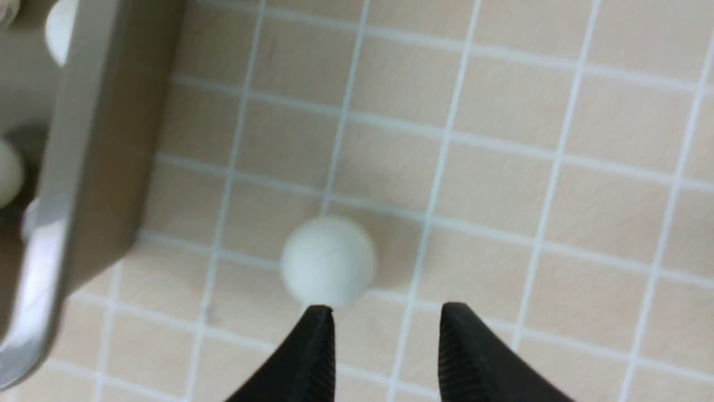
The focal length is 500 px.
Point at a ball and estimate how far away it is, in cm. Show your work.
Position in the image: (328, 260)
Edges: (282, 254), (376, 267)
Size in the image = sqrt((376 - 282)^2 + (267 - 254)^2) = 95 px
Actual size ≈ 4.3 cm
Depth = focal length * actual size / size in the image = 500 * 4.3 / 95 = 22.6 cm
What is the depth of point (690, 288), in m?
0.208
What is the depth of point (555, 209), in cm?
21.5
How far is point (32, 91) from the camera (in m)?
0.250
